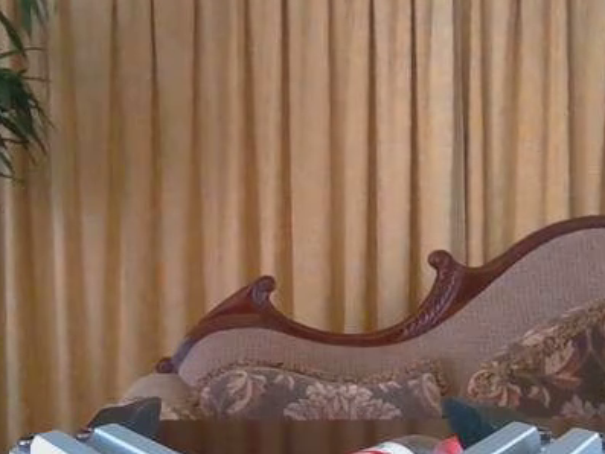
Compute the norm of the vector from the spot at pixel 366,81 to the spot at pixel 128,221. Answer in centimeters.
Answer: 108.4 centimeters.
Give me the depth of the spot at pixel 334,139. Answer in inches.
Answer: 94.2 inches.
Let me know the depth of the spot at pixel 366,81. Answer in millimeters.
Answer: 2388 millimeters.
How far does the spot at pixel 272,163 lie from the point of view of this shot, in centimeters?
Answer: 237.4 centimeters.
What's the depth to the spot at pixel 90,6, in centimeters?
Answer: 234.6 centimeters.
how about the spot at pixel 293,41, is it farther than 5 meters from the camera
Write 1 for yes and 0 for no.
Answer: 0
